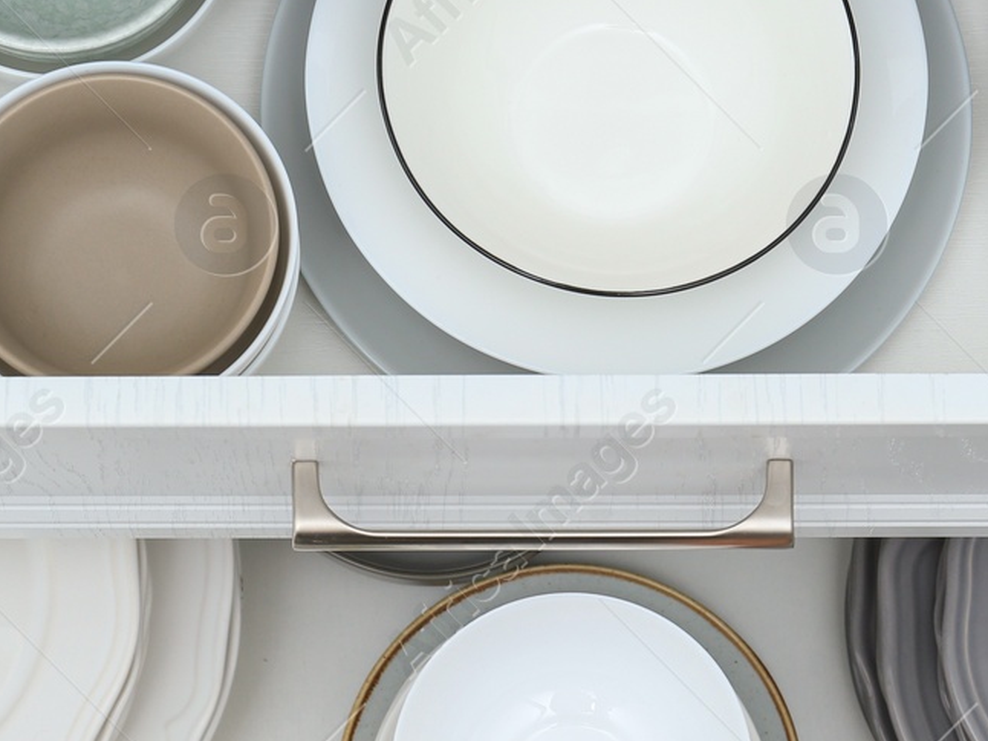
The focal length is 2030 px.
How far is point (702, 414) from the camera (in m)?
0.583
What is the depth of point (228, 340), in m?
0.701
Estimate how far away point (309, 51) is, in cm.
72.3
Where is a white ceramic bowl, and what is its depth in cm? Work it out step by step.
Pixel: (618, 75)
Edges: (380, 66), (854, 91)
Apparent size = √((854 - 380)² + (91 - 66)²) = 475 px
True size ≈ 17.1 cm
Distance from the camera = focal length · true size / apparent size = 2030 · 17.1 / 475 = 73.1 cm
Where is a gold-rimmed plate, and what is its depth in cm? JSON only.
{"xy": [425, 645], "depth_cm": 79.0}
